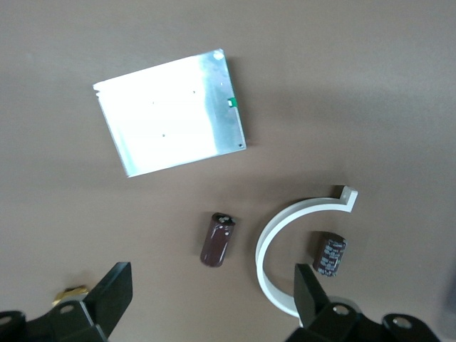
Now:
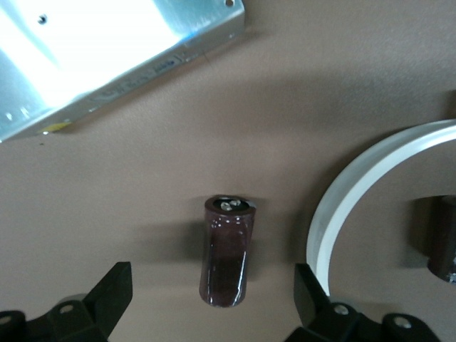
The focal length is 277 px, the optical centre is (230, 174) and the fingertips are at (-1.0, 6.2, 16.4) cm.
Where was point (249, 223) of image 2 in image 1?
[231, 230]
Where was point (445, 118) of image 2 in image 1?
[330, 197]
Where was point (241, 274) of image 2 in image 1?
[223, 253]
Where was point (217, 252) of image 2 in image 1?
[213, 241]
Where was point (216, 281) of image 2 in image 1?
[209, 254]
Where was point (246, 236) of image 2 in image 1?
[228, 235]
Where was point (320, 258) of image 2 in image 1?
[260, 252]
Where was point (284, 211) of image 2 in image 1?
[249, 226]
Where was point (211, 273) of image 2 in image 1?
[207, 250]
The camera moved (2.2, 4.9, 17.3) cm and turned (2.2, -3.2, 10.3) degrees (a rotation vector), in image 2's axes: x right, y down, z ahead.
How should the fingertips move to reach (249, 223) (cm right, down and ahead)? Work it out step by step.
Same point in image 1: (231, 230)
Lens distortion: small
Corrected for the turn = (231, 230) rotated by (-2.2, 3.2, -10.3) degrees = (258, 239)
Shift in y = 239 - 223 = 16 px
Pixels from centre = 239 - 174 = 65 px
Depth = (focal length × move down - pixels from centre × move ahead) / shift = (277 × 4.9 - 65 × 17.3) / 16 = (1357.3 - 1124.5) / 16 = 232.8 / 16 = 14.6 cm
Right of the camera = (x - centre x) × depth / focal length = (249 - 230) × 14.6 / 277 = 1.0 cm
Down from the camera = (y - centre y) × depth / focal length = (223 - 174) × 14.6 / 277 = 2.6 cm
From the fingertips = (right, down, depth) - fingertips = (1.0, 2.6, 14.6) - (-1.0, 6.2, 16.4) = (2.0, -3.6, -1.8) cm
Between the fingers? no
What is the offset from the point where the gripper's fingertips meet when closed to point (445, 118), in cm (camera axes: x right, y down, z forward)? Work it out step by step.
Same point in image 1: (330, 197)
Lens distortion: small
Corrected for the turn = (330, 197) rotated by (-2.2, 3.2, -10.3) degrees = (352, 188)
Shift in x = 352 - 445 = -93 px
Pixels from centre = 352 - 230 = 122 px
Depth = (focal length × move right - pixels from centre × move ahead) / shift = (277 × 2.2 - 122 × 17.3) / (-93) = (609.4 - 2110.6) / (-93) = -1501.2 / (-93) = 16.1 cm
Right of the camera ≈ 12.7 cm
Down from the camera ≈ -3.3 cm
From the fingertips = (right, down, depth) - fingertips = (12.7, -3.3, 16.1) - (-1.0, 6.2, 16.4) = (13.7, -9.5, -0.3) cm
Between the fingers? no
